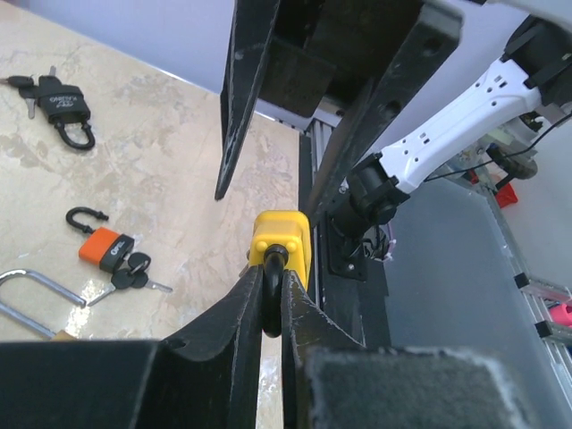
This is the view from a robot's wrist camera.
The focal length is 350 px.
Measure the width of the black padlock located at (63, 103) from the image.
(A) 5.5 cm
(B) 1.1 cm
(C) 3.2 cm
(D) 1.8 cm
(A)
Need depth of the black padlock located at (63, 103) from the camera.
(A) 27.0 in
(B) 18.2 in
(B)
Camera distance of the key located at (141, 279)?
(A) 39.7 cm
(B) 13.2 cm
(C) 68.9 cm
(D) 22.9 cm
(A)
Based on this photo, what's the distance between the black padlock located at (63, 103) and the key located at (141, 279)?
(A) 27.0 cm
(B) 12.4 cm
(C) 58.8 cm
(A)
